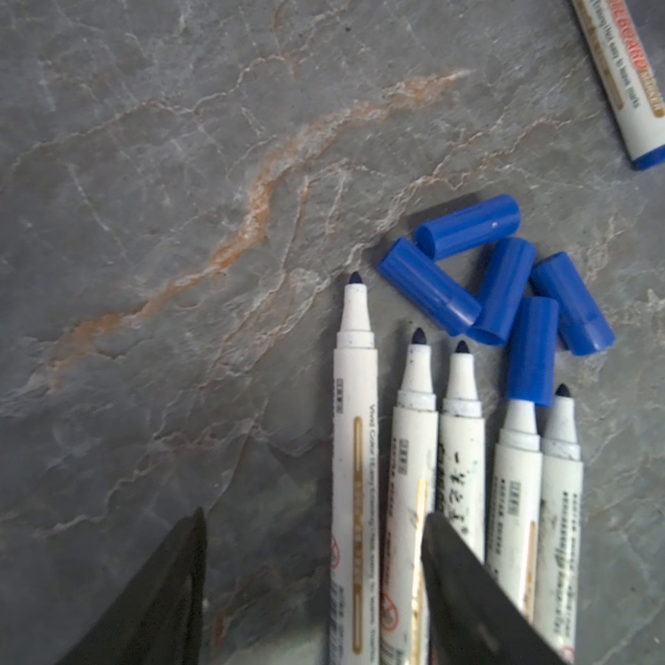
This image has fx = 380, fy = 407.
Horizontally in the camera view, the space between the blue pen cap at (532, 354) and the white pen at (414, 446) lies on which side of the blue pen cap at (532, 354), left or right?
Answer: Left.
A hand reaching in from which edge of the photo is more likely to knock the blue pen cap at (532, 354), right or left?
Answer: Right.
